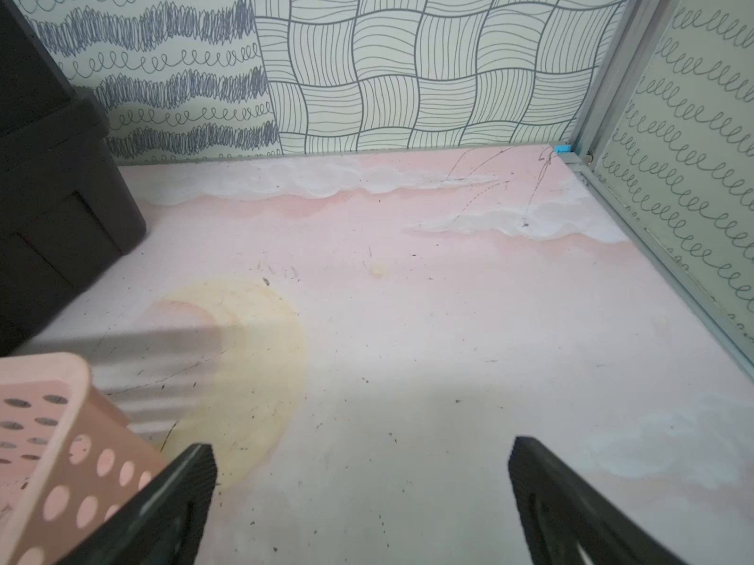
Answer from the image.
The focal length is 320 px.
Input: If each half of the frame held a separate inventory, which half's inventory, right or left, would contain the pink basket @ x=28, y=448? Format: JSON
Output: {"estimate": "left"}
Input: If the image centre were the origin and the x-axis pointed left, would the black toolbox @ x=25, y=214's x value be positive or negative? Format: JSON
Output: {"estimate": "positive"}
